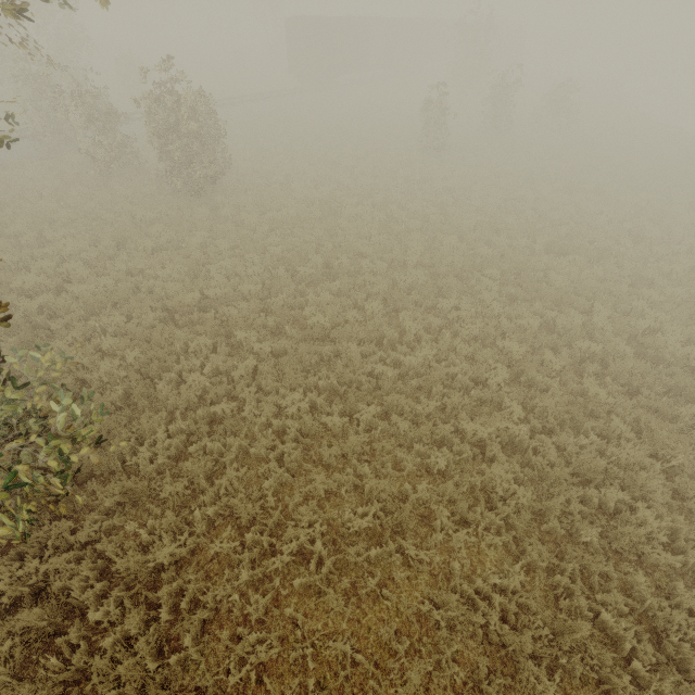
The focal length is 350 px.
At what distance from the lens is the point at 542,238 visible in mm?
13203

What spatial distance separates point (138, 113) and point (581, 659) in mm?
32393

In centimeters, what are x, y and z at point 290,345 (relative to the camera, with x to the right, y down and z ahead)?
(-137, -4, 834)

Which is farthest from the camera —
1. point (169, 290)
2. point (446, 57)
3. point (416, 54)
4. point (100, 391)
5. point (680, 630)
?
point (446, 57)

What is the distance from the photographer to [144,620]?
16.1 ft

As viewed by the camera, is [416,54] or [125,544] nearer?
[125,544]

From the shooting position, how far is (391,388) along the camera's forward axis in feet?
25.9

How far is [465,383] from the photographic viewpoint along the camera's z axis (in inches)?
322

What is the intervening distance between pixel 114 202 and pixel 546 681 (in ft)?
61.8

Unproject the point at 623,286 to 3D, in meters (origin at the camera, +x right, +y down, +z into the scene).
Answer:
(8.88, -1.97, 11.16)

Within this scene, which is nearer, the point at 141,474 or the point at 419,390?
the point at 141,474

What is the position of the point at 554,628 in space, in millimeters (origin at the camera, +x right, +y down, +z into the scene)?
(2984, 4049, 5012)

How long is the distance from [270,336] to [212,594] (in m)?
5.83

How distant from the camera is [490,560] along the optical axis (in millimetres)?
5715

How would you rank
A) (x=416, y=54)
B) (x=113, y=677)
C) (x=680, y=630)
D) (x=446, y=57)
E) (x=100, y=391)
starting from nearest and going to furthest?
(x=113, y=677), (x=680, y=630), (x=100, y=391), (x=416, y=54), (x=446, y=57)

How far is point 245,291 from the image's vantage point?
9.91 m

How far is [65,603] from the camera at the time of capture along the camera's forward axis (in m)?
5.13

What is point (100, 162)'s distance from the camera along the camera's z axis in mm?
14844

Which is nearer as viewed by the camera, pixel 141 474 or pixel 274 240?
pixel 141 474

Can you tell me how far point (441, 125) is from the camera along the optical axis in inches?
765

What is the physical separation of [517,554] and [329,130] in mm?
25244
